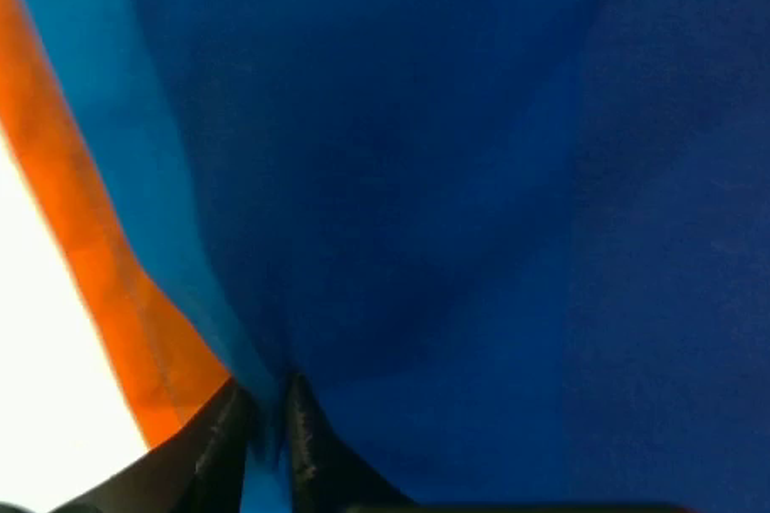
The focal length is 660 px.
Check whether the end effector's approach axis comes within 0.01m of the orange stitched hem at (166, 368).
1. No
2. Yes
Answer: 1
